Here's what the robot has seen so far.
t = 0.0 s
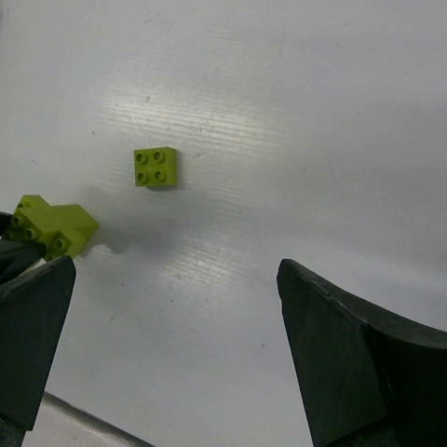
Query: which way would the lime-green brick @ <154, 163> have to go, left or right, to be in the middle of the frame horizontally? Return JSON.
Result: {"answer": "right"}
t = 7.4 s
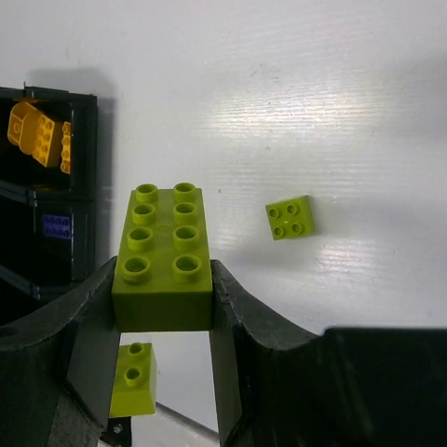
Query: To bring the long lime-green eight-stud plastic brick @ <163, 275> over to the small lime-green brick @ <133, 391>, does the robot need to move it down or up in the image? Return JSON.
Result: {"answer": "down"}
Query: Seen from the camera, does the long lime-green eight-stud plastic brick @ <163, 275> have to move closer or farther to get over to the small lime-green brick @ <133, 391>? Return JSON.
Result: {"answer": "farther"}
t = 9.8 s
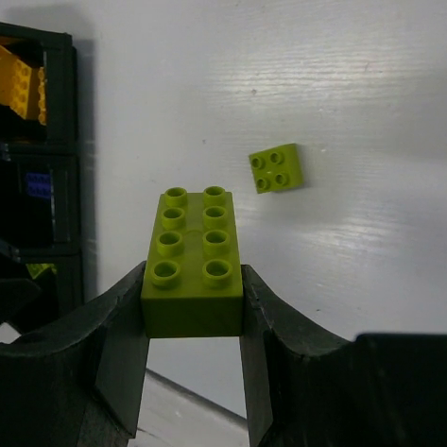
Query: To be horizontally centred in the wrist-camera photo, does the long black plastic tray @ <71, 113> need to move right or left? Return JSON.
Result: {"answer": "right"}
